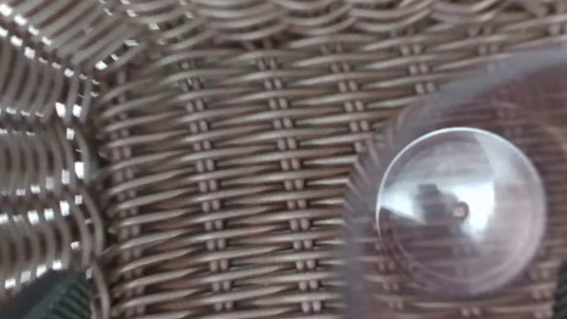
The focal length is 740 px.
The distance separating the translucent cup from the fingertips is 10.6 cm.
